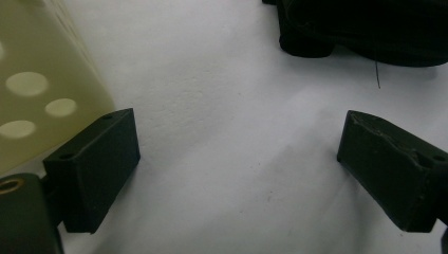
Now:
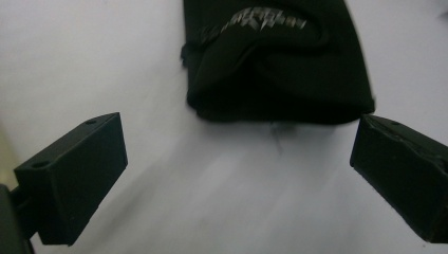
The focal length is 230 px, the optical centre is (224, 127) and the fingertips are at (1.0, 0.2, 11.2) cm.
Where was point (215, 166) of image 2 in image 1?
[301, 99]
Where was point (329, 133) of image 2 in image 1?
[431, 77]
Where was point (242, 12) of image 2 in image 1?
out of view
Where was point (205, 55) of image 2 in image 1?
out of view
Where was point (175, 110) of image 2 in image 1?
[256, 41]
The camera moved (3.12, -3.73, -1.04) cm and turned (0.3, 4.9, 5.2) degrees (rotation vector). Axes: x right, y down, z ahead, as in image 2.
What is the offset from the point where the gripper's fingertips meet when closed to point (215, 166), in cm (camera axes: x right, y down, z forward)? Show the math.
Match in image 1: (301, 99)
Lens distortion: small
With the camera's turn undone = (301, 99) rotated by (-0.3, -4.9, -5.2) degrees = (277, 95)
Parallax in y = 95 - 166 = -71 px
Pixels from centre = 95 - 127 = -32 px
Depth = (focal length · move down - pixels from centre · move ahead) / parallax = (230 · (-3.73) - (-32) · (-1.04)) / (-71) = (-857.9 - 33.28) / (-71) = -891.18 / (-71) = 12.6 cm
Right of the camera = (x - centre x) · depth / focal length = (215 - 224) · 12.6 / 230 = -0.5 cm
Down from the camera = (y - centre y) · depth / focal length = (166 - 127) · 12.6 / 230 = 2.1 cm
Offset = (right, down, depth) - fingertips = (-0.5, 2.1, 12.6) - (1.0, 0.2, 11.2) = (-1.5, 1.9, 1.4) cm
Between the fingers? no
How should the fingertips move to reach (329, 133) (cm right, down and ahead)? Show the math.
Match in image 1: (431, 77)
Lens distortion: small
With the camera's turn undone = (431, 77) rotated by (-0.3, -4.9, -5.2) degrees = (393, 65)
Parallax in y = 65 - 133 = -68 px
Pixels from centre = 65 - 127 = -62 px
Depth = (focal length · move down - pixels from centre · move ahead) / parallax = (230 · (-3.73) - (-62) · (-1.04)) / (-68) = (-857.9 - 64.48) / (-68) = -922.38 / (-68) = 13.6 cm
Right of the camera = (x - centre x) · depth / focal length = (329 - 224) · 13.6 / 230 = 6.2 cm
Down from the camera = (y - centre y) · depth / focal length = (133 - 127) · 13.6 / 230 = 0.4 cm
Offset = (right, down, depth) - fingertips = (6.2, 0.4, 13.6) - (1.0, 0.2, 11.2) = (5.2, 0.2, 2.4) cm
Between the fingers? no
